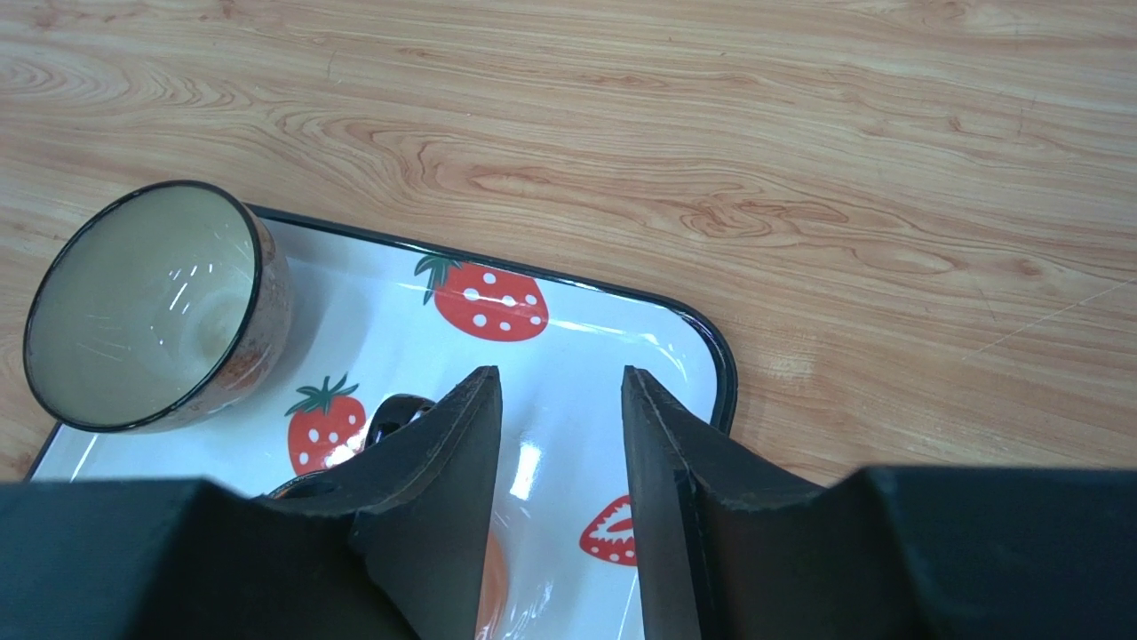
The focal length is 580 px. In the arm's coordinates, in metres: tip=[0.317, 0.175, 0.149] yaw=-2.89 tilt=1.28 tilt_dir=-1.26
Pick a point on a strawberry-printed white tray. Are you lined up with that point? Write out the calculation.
Strawberry-printed white tray: pixel (416, 312)
Where the gripper would land if lowered straight down: (616, 459)
Gap right in the image: about -0.107 m
Gap up in the image: about 0.081 m
Image right, in the arm's axes = (cos(yaw), sin(yaw)) = (cos(-2.89), sin(-2.89)) = (-0.969, -0.249)
Image up, in the arm's axes = (-sin(yaw), cos(yaw)) = (0.249, -0.969)
Move = gap right * image right + gap up * image up = -0.107 * (-0.969, -0.249) + 0.081 * (0.249, -0.969) = (0.124, -0.052) m
Target = tip + move = (0.317, 0.175) + (0.124, -0.052) = (0.441, 0.123) m
Distance to move = sqrt(0.124^2 + (-0.052)^2) = 0.134 m
Lined up (within 0.02 m)? 0.134 >= 0.02, so no
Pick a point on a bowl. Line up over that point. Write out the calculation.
Bowl: pixel (160, 316)
Where the gripper would land if lowered straight down: (616, 459)
Gap right in the image: about -0.255 m
Gap up in the image: about 0.083 m
Image right, in the arm's axes = (cos(yaw), sin(yaw)) = (cos(-2.89), sin(-2.89)) = (-0.969, -0.249)
Image up, in the arm's axes = (-sin(yaw), cos(yaw)) = (0.249, -0.969)
Move = gap right * image right + gap up * image up = -0.255 * (-0.969, -0.249) + 0.083 * (0.249, -0.969) = (0.268, -0.017) m
Target = tip + move = (0.317, 0.175) + (0.268, -0.017) = (0.585, 0.158) m
Distance to move = sqrt(0.268^2 + (-0.017)^2) = 0.269 m
Lined up before the move (within 0.02 m)? 0.269 >= 0.02, so no
